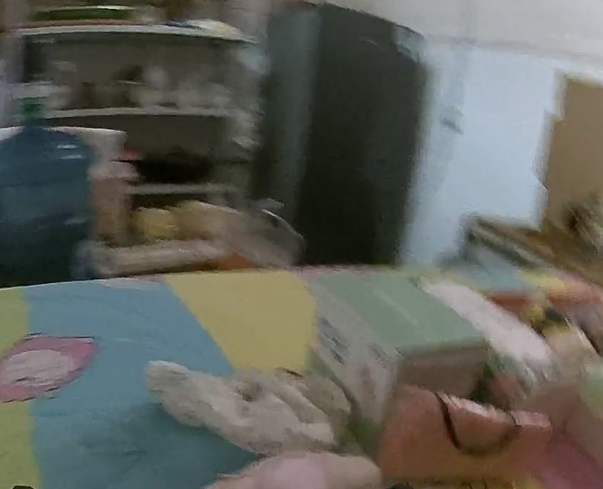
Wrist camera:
At what distance from the camera does the surface at (x=160, y=98) appear in inches? -> About 72.0 inches from the camera.
Checking: how far is the surface at (x=363, y=128) from my camera right now in inches? -> The depth is 83.2 inches.
In terms of distance from the camera, does the surface at (x=488, y=196) exceed the surface at (x=1, y=473)? -> yes
I'd like the distance from the camera to the surface at (x=444, y=350). In inches, please. -> It's roughly 8.8 inches from the lens.
What distance separates the surface at (x=1, y=473) from the surface at (x=488, y=196) in inches? -> Just about 84.9 inches.
